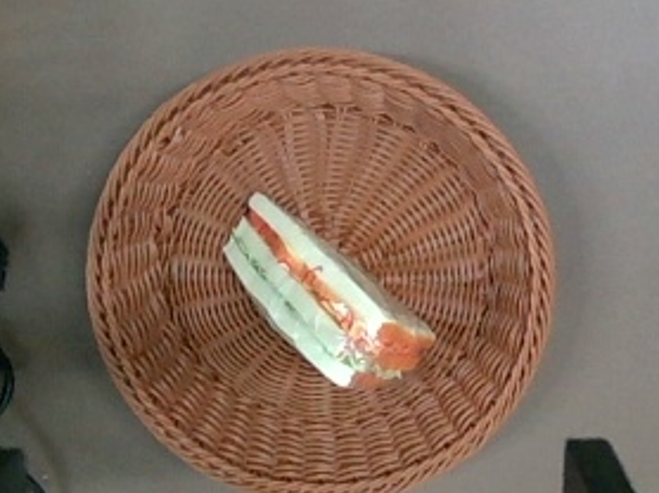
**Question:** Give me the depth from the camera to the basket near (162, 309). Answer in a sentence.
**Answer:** Looking through the camera, the basket near (162, 309) is about 63.4 centimetres away.

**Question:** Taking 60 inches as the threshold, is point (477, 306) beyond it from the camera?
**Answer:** No.

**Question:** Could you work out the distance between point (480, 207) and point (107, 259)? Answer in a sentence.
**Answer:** The segment joining point (480, 207) and point (107, 259) has a length of 23.8 centimetres.

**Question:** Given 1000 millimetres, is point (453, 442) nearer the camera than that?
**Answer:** Yes.

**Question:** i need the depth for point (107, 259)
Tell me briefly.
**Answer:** The distance between the lens and point (107, 259) is 59.2 centimetres.

